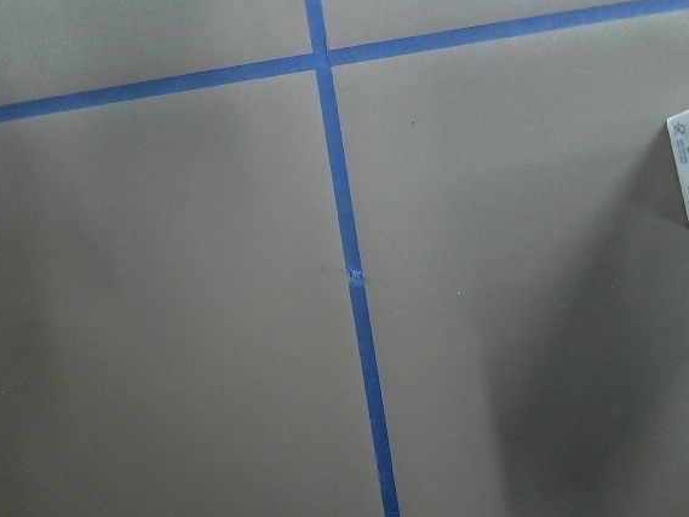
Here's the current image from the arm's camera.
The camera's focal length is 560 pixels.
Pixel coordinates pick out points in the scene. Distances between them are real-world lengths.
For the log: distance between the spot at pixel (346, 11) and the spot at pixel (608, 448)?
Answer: 32.5 centimetres.
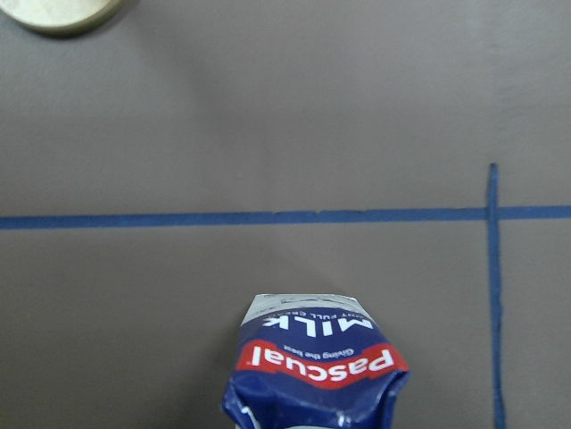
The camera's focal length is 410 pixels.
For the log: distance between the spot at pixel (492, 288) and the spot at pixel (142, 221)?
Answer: 28.3 centimetres.
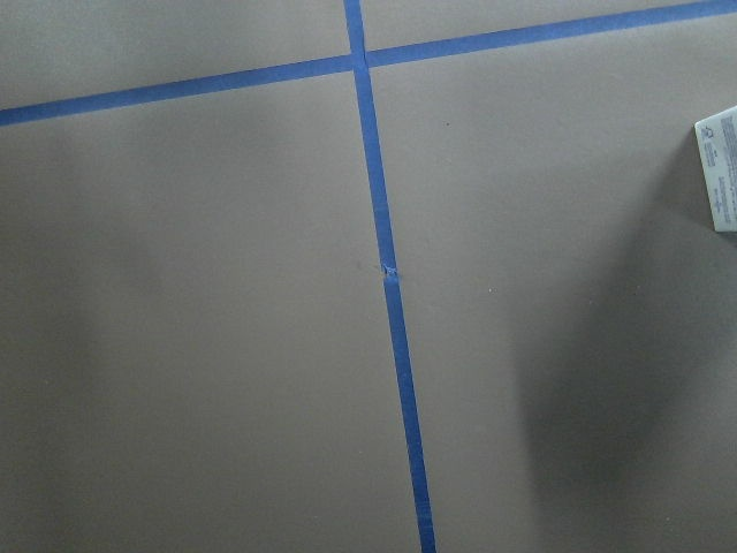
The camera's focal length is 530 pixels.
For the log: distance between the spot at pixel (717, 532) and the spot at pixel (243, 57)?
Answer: 45.0 centimetres.
